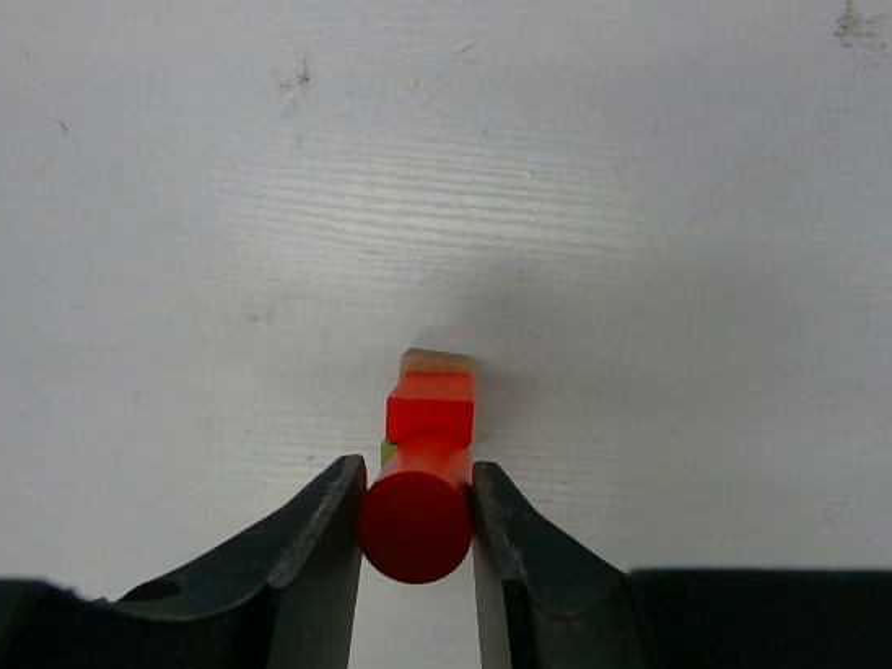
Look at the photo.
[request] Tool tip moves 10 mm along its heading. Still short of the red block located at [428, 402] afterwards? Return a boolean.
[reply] true
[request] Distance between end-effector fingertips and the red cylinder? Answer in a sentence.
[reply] The distance separating the red cylinder from the fingertips is 18 mm.
